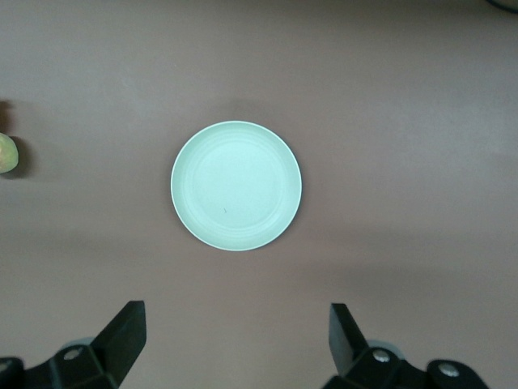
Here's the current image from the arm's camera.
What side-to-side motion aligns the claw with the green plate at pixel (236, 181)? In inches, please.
Left 1.1 in

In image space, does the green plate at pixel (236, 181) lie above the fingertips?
Yes

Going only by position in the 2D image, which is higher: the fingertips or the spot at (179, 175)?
The spot at (179, 175)

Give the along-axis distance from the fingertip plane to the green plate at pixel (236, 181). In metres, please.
0.406 m

